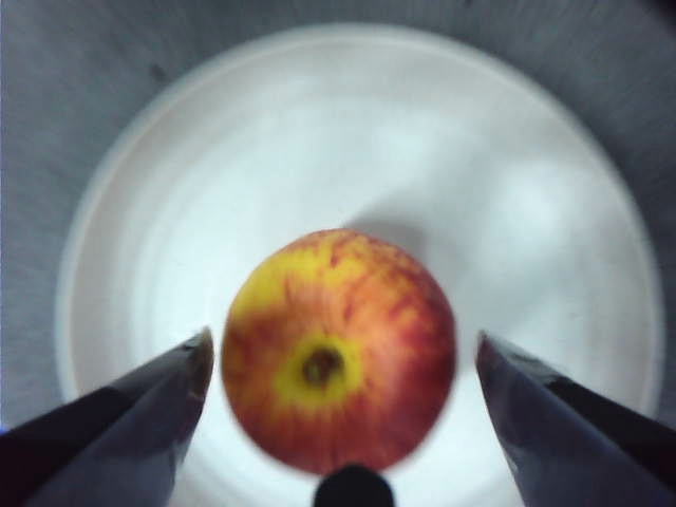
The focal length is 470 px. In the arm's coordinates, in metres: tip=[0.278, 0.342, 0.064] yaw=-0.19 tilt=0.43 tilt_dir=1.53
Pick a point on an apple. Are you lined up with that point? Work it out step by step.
Apple: pixel (338, 353)
Where the gripper would land: (346, 344)
Offset right in the picture: about -0.001 m
Offset up in the picture: about 0.000 m
Picture right, in the arm's axes = (cos(yaw), sin(yaw)) = (cos(-0.19), sin(-0.19)) = (0.982, -0.189)
Picture up, in the arm's axes = (-sin(yaw), cos(yaw)) = (0.189, 0.982)
Move = offset right * picture right + offset up * picture up = -0.001 * (0.982, -0.189) + 0.000 * (0.189, 0.982) = (-0.001, 0.000) m
Goal = tip + move = (0.278, 0.342) + (-0.001, 0.000) = (0.277, 0.342) m
Distance to move = sqrt((-0.001)^2 + 0.000^2) = 0.001 m
Lined up (within 0.02 m)? 0.001 < 0.02, so yes
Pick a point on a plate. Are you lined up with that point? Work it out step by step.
Plate: pixel (424, 157)
Where the gripper would land: (346, 344)
Offset right in the picture: about 0.026 m
Offset up in the picture: about 0.063 m
Picture right, in the arm's axes = (cos(yaw), sin(yaw)) = (cos(-0.19), sin(-0.19)) = (0.982, -0.189)
Picture up, in the arm's axes = (-sin(yaw), cos(yaw)) = (0.189, 0.982)
Move = offset right * picture right + offset up * picture up = 0.026 * (0.982, -0.189) + 0.063 * (0.189, 0.982) = (0.037, 0.057) m
Goal = tip + move = (0.278, 0.342) + (0.037, 0.057) = (0.315, 0.399) m
Distance to move = sqrt(0.037^2 + 0.057^2) = 0.068 m
Lined up (within 0.02 m)? 0.068 >= 0.02, so no
